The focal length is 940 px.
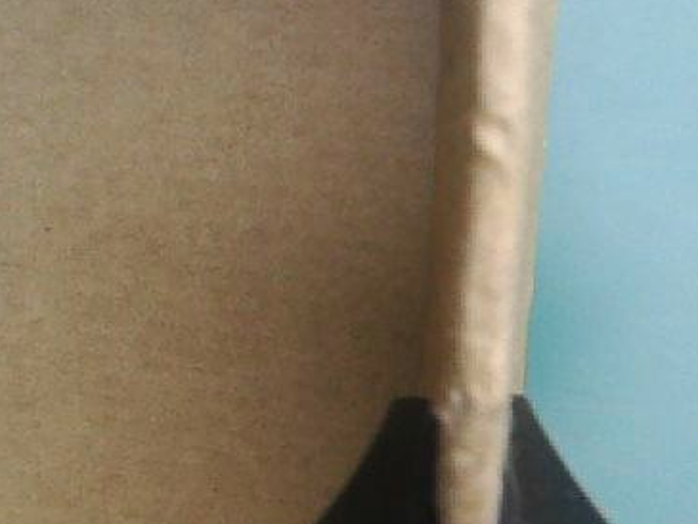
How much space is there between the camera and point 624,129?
0.23 m

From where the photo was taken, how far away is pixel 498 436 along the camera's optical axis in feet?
0.34

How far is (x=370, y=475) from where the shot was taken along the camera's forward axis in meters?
0.10

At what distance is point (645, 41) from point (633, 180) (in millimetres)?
35

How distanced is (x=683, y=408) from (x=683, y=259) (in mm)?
38

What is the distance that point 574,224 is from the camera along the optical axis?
0.775 ft

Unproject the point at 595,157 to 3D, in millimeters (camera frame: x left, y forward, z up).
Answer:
(-63, 234, 26)

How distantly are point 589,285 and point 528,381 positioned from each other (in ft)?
0.10

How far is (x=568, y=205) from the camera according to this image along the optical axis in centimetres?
23.6

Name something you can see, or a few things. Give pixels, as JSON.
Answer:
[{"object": "box wall", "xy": [479, 186]}]

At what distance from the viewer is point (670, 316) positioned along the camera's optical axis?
0.24 meters

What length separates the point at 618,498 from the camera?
0.24m

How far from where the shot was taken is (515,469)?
0.10m

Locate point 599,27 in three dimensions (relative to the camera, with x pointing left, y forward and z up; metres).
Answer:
(-0.063, 0.231, 0.059)
